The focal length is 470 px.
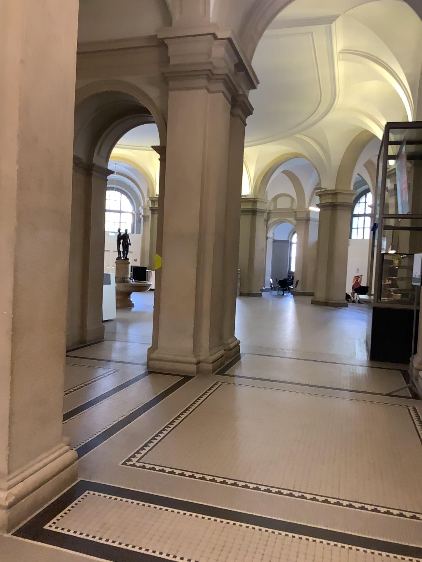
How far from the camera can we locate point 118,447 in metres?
3.82

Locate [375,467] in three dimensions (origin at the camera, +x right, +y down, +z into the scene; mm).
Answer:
(1315, 1532, 3717)

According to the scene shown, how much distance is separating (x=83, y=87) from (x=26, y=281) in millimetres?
1508

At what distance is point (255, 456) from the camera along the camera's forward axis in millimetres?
3781

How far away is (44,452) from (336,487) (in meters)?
2.03

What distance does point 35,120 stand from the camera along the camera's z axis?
281 cm

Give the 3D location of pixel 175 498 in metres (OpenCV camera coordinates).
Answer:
(-0.22, 1.47, 3.07)

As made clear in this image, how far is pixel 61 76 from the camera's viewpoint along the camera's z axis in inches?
115

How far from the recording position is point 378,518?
9.72 feet

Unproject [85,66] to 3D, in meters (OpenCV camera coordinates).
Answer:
(-0.87, -1.47, 3.29)

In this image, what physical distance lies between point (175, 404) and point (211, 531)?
2275 mm

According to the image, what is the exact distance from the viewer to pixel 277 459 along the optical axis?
12.3ft

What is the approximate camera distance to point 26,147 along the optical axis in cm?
278

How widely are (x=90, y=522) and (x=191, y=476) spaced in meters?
0.85

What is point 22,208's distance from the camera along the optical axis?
272 cm

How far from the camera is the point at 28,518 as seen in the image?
273cm
